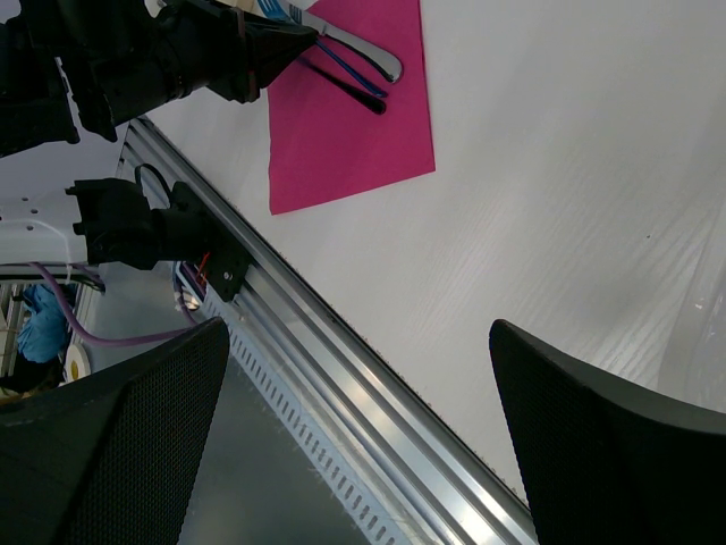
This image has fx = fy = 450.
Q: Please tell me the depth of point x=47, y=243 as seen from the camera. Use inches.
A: Close to 16.6in.
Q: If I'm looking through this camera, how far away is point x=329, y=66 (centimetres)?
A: It's about 42.6cm away.
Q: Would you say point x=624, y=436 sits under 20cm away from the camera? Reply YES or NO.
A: YES.
